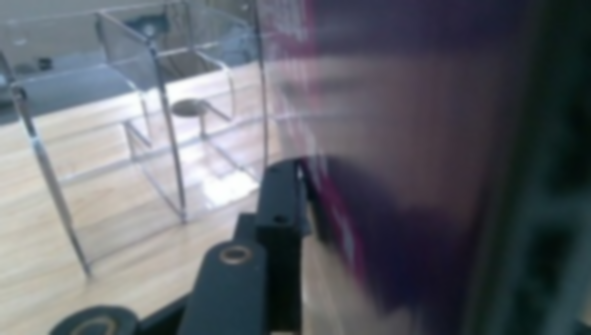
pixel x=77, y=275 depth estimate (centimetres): 27.7
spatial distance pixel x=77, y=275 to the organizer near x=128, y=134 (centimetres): 19.1
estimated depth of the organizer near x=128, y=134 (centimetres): 42.9
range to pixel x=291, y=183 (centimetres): 10.6
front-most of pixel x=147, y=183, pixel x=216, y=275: pixel x=216, y=275
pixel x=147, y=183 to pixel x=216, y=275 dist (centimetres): 32.0
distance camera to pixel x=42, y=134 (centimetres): 42.7
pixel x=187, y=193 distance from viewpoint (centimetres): 35.6
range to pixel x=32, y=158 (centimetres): 38.9
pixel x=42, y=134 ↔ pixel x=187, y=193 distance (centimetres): 20.1
